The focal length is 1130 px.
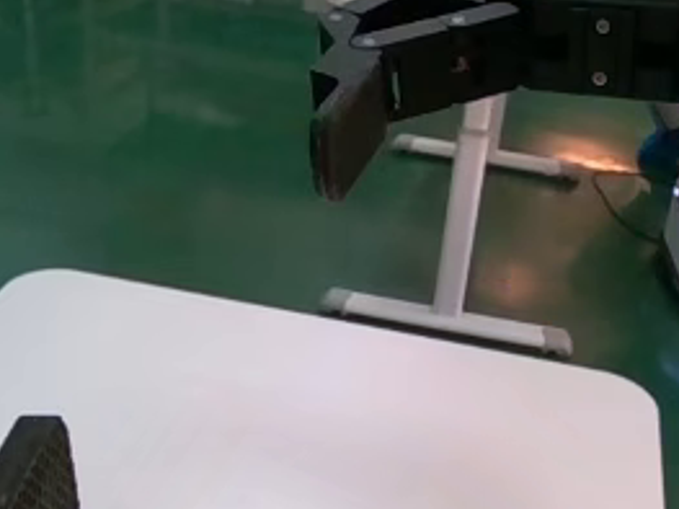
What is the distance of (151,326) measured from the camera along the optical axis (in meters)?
1.053

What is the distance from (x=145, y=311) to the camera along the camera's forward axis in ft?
3.539

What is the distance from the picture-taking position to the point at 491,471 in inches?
34.75

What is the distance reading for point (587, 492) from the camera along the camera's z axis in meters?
0.867

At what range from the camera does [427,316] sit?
244.0cm

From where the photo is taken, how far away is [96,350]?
3.309 ft

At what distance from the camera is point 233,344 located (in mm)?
1031

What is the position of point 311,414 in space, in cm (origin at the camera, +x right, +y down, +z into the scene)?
(-2.3, 13.6, 94.2)

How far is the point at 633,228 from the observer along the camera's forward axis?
328.8 centimetres

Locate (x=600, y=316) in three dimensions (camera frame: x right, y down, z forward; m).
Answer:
(0.652, 0.158, 2.788)

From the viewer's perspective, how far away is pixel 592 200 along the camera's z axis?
345.2 cm

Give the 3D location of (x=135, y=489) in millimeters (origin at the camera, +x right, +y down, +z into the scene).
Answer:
(-153, 177, 836)
